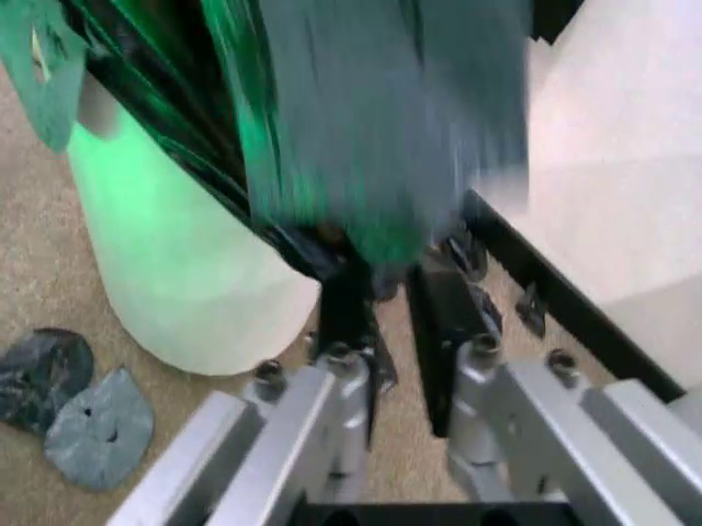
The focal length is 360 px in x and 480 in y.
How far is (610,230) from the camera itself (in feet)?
1.519

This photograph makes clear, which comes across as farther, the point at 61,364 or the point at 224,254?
the point at 61,364

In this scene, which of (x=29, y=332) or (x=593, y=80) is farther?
(x=593, y=80)

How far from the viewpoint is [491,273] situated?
0.536 meters

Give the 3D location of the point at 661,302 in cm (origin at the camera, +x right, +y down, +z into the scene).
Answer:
(41.9, 3.9, 46.8)

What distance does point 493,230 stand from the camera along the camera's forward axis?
54.1 cm

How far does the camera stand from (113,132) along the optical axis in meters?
0.168

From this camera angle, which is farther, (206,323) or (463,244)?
(463,244)

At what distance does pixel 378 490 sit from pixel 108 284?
0.265 metres

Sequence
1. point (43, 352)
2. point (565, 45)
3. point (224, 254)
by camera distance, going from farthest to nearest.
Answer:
point (565, 45)
point (43, 352)
point (224, 254)

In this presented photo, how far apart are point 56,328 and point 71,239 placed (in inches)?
2.76

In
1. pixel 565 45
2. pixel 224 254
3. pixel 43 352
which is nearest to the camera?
pixel 224 254

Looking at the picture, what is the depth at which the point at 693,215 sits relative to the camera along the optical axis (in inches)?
16.29

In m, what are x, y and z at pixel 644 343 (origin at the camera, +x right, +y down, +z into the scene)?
(0.423, 0.085, 0.501)

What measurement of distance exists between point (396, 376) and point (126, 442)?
0.251 metres

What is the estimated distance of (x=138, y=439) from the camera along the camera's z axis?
0.893 ft

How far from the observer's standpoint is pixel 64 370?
10.79 inches

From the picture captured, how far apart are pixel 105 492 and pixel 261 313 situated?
0.481 feet

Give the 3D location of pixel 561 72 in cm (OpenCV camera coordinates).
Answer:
(25.5, -17.1, 42.0)

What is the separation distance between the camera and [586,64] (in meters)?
0.405

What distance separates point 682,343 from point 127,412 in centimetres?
65.7

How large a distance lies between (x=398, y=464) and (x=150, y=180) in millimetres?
285

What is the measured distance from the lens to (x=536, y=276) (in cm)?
53.4
